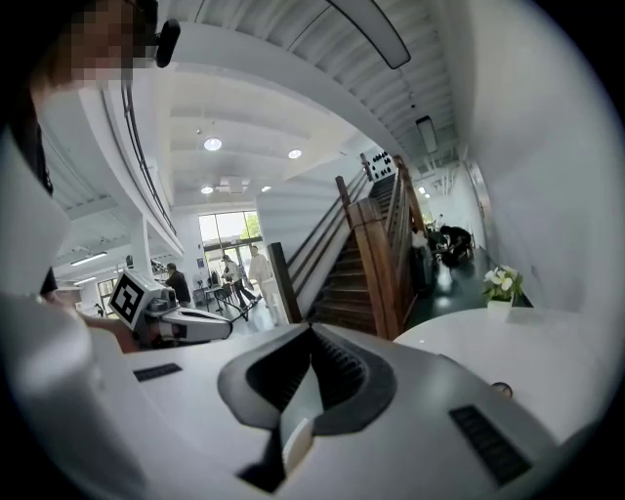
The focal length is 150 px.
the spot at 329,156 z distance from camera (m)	5.55
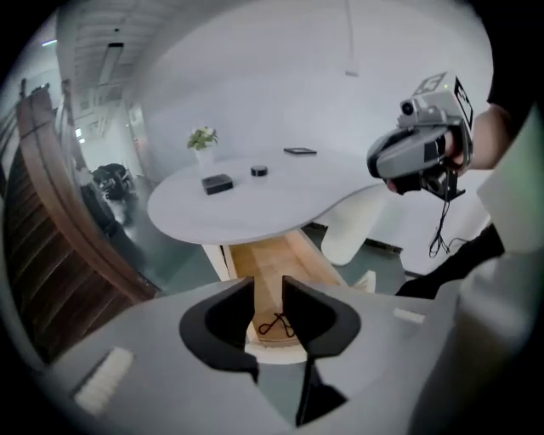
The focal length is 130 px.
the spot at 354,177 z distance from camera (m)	0.38
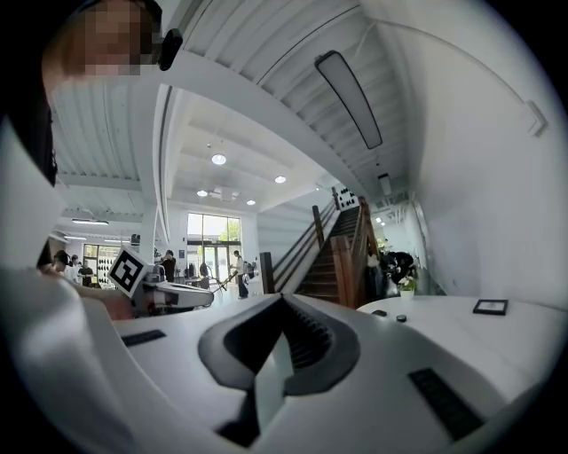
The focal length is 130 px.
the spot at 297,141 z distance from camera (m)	1.39
